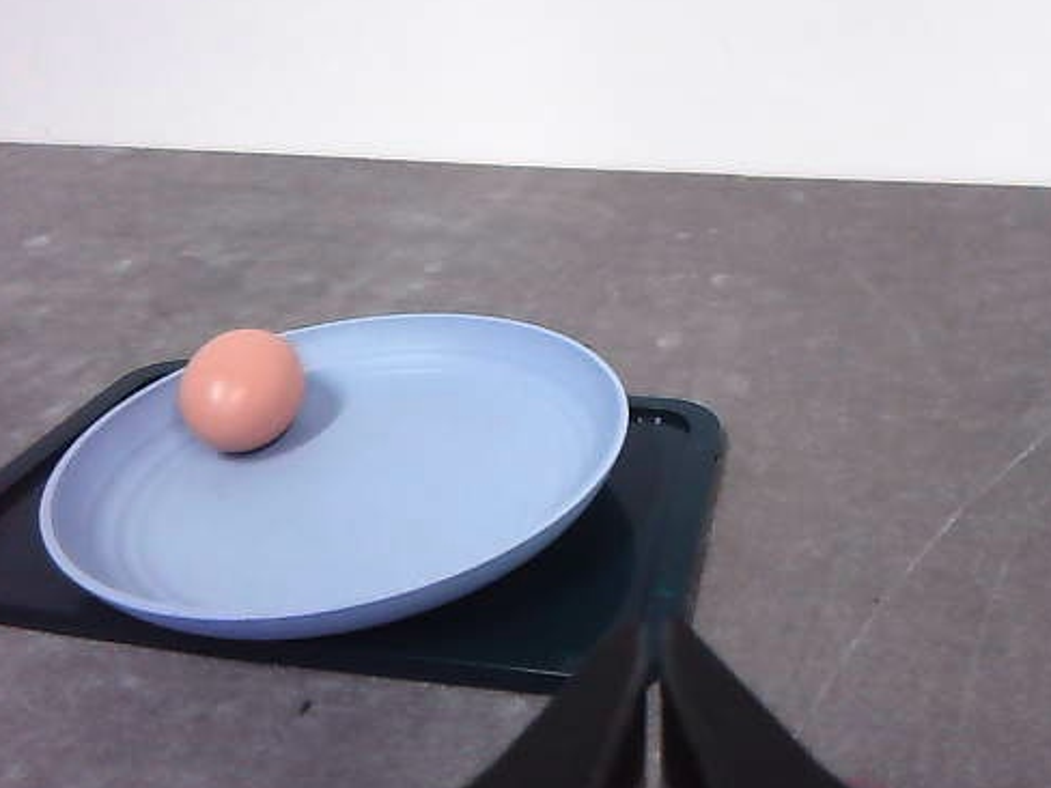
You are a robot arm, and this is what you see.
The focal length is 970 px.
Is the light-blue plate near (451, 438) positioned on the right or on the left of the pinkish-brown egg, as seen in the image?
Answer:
right
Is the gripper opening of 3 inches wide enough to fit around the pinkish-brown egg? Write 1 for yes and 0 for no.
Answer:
1
